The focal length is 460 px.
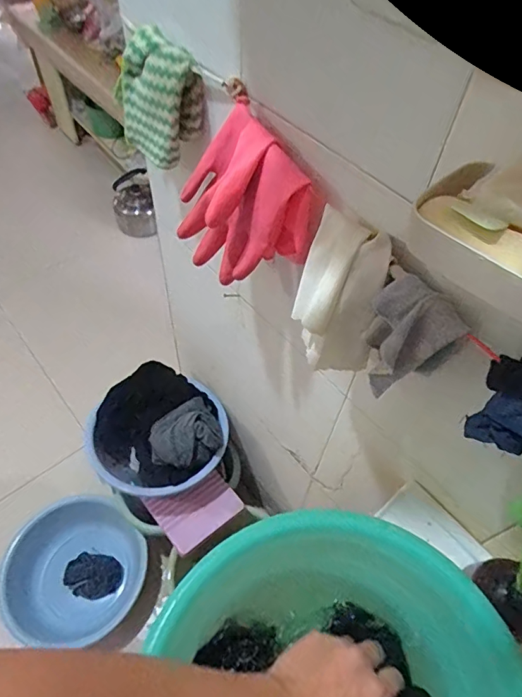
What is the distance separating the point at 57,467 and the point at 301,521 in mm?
1095

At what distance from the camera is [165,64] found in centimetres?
53.7

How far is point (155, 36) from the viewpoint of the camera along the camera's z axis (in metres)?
0.54

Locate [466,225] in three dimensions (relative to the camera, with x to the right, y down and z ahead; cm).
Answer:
(12.9, -7.7, 29.0)

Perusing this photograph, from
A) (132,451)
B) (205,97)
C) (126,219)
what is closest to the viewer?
(205,97)

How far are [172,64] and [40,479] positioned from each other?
1203mm

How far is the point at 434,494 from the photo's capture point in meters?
0.62

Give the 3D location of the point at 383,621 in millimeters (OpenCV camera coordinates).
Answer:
(136, 303, 514)

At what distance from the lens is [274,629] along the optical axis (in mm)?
485

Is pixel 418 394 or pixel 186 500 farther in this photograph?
pixel 186 500

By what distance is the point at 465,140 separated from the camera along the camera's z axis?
34.2cm

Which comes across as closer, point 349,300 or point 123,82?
point 349,300

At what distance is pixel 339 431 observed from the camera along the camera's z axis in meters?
0.75

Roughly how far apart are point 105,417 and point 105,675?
0.81m

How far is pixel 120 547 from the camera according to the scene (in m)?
1.24

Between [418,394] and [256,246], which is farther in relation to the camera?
[418,394]

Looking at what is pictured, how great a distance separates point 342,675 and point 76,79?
227.5 centimetres

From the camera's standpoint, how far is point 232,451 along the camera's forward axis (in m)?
1.15

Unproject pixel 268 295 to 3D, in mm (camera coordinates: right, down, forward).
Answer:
(11, -79, 698)

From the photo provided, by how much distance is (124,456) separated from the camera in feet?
3.48

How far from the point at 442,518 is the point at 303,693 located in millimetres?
314

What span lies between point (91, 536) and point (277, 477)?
0.55 meters

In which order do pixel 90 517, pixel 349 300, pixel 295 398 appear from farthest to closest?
pixel 90 517, pixel 295 398, pixel 349 300
